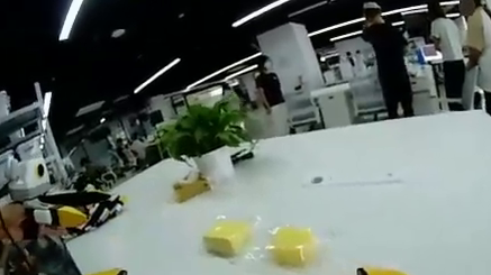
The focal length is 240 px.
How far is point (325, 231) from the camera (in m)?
0.434
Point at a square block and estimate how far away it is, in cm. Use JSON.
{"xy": [228, 238], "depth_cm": 46.2}
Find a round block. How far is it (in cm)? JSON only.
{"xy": [293, 245], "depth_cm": 37.6}
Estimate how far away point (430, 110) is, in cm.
228.2
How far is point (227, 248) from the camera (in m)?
0.466
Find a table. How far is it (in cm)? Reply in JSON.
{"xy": [420, 207], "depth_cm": 36.8}
